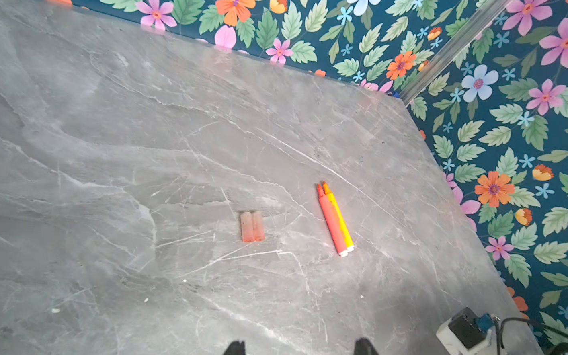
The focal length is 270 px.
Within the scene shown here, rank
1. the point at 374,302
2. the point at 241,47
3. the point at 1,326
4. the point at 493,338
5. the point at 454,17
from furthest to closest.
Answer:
1. the point at 454,17
2. the point at 241,47
3. the point at 374,302
4. the point at 493,338
5. the point at 1,326

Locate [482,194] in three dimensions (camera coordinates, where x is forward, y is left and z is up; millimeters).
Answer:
(699, -545, -44)

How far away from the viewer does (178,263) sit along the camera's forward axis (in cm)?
31.0

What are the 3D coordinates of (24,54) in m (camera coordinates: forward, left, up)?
(0.366, 0.315, 0.139)

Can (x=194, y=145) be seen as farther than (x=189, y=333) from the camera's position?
Yes

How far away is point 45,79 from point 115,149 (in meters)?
0.116

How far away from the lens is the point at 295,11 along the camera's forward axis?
57.6 centimetres

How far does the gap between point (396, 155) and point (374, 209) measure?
8.29 inches

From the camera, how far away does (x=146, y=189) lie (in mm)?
340

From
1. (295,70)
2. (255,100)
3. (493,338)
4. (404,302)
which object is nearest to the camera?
(493,338)

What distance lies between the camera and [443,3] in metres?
0.658

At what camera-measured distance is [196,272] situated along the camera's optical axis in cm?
31.3

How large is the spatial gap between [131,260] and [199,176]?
13.2cm

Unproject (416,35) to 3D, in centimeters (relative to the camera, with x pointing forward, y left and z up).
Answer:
(71.2, -34.7, 34.4)

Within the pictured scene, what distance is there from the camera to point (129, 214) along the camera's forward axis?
1.037 feet

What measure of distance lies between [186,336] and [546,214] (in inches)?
30.92

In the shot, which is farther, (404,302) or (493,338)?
(404,302)

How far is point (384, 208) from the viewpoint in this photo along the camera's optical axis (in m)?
0.531

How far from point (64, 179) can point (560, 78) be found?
0.915m

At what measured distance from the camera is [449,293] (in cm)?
48.9

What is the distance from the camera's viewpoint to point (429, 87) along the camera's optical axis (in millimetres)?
834

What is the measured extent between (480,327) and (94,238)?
439mm
